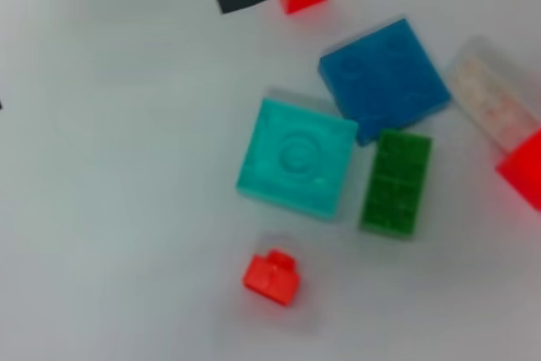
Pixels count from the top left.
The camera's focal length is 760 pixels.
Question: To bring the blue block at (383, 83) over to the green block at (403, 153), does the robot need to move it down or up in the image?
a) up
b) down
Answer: b

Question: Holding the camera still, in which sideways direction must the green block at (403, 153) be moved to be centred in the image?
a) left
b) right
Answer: a

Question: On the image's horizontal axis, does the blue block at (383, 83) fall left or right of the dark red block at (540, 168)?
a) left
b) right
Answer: a

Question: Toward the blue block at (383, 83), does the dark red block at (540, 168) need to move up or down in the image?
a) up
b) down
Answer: a

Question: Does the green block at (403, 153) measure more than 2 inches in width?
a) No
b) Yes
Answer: a

